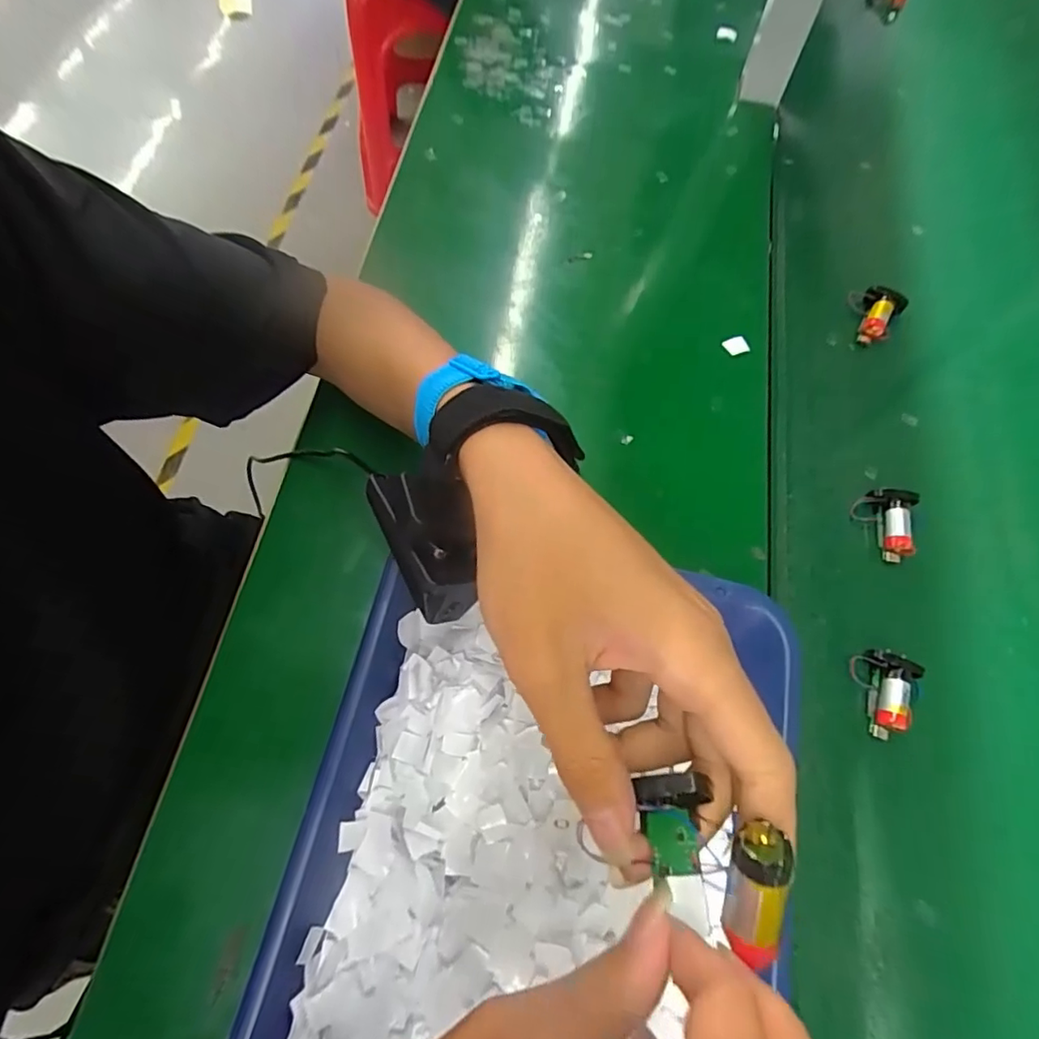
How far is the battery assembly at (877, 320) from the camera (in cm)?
47.0
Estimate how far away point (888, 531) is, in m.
0.389
